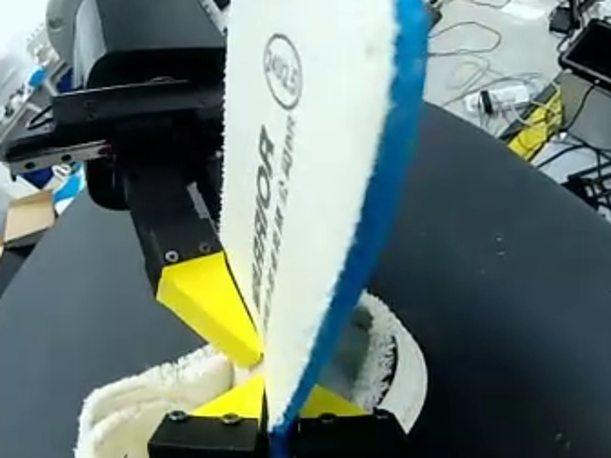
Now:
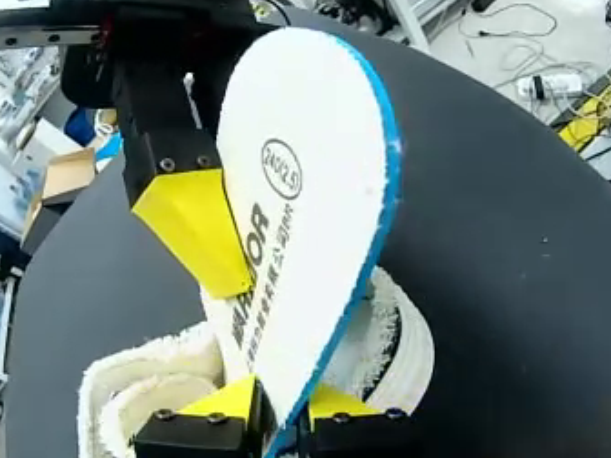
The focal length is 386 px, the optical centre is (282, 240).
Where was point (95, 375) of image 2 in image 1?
[96, 402]
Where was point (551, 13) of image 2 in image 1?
[496, 28]
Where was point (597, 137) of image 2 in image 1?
[547, 143]
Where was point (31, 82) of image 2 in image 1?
out of view
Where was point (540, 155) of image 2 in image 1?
[490, 166]
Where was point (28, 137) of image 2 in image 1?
out of view
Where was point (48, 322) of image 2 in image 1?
[23, 364]
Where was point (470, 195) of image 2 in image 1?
[427, 209]
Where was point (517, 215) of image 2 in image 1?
[472, 222]
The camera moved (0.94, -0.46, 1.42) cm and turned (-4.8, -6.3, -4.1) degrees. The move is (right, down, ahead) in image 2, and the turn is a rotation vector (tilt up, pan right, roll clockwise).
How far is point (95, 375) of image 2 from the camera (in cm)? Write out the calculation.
Match in image 1: (96, 402)
Lens distortion: too large to triangulate
Depth ~ 13.7 cm
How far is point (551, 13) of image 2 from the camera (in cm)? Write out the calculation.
Match in image 1: (496, 28)
Lens distortion: too large to triangulate
Depth ~ 109.4 cm
